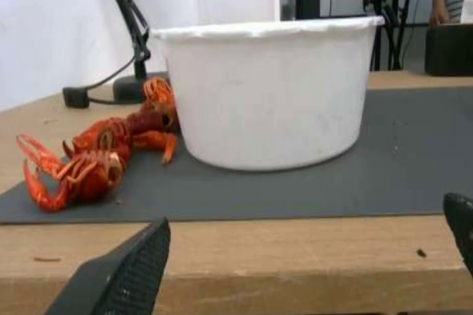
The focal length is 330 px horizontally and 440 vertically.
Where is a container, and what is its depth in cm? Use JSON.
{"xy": [271, 92], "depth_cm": 25.2}
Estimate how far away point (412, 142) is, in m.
0.331
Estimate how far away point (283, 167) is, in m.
0.281
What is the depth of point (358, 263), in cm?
17.7
